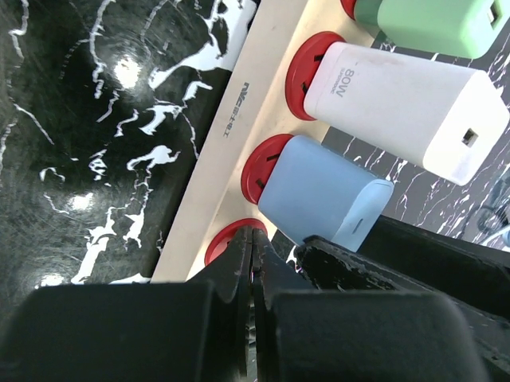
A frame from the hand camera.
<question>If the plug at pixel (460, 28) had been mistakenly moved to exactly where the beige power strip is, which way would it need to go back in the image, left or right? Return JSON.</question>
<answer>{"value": "right"}</answer>
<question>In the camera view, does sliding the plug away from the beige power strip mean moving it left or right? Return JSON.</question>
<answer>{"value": "right"}</answer>
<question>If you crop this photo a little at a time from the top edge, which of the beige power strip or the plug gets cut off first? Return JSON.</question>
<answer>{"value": "the plug"}</answer>
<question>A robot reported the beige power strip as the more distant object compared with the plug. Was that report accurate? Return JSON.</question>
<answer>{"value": "yes"}</answer>
